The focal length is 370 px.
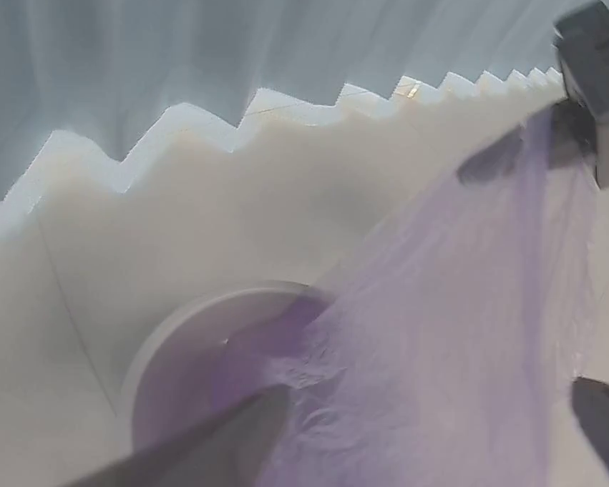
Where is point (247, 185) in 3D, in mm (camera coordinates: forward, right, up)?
(656, -101, 98)

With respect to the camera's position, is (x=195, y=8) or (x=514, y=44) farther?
(x=514, y=44)

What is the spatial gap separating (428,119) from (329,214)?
0.445 metres

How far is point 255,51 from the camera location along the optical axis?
545mm

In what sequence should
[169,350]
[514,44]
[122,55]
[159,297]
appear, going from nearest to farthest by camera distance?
[169,350], [122,55], [159,297], [514,44]

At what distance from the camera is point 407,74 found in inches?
33.70

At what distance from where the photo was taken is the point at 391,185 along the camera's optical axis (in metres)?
0.744

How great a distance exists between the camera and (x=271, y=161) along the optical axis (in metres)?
0.696

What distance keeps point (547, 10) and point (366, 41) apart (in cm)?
65.9

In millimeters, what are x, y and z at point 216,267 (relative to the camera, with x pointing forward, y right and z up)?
(571, -132, -37)

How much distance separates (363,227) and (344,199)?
2.62 inches

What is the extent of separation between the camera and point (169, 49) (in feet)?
1.754

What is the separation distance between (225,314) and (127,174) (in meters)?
0.401

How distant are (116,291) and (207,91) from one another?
34.6 centimetres

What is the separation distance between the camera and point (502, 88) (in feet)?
3.661

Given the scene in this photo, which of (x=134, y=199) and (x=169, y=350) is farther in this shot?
(x=134, y=199)

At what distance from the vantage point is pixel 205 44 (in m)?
0.543

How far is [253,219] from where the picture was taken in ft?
2.057

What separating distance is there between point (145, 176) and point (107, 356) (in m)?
0.285

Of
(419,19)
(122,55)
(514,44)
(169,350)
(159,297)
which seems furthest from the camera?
(514,44)

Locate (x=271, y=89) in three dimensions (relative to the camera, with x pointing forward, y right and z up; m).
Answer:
(0.718, -0.076, 0.303)

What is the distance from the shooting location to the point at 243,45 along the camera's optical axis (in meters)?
0.528

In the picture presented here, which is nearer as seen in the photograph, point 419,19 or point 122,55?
point 122,55
